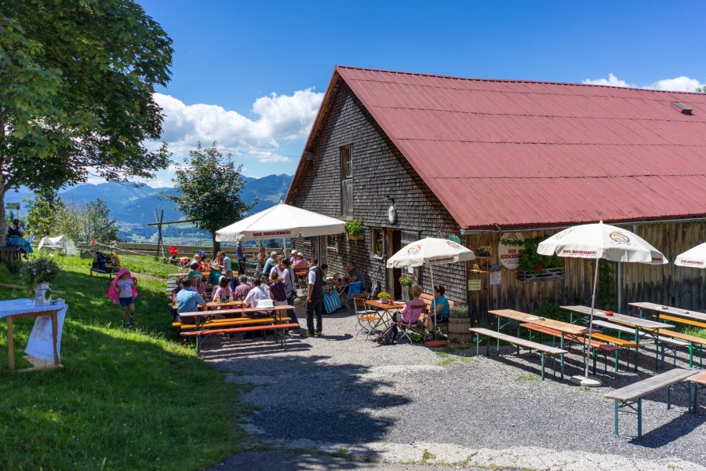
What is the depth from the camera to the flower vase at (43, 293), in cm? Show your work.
Opposite edges: (42, 282), (42, 305)
Actual size across the line of sight ≈ 32.0 cm
Apparent size = 305 − 282 = 23 px
Focal length ≈ 530 px
Depth = focal length × actual size / apparent size = 530 × 32.0 / 23 = 737.4 cm
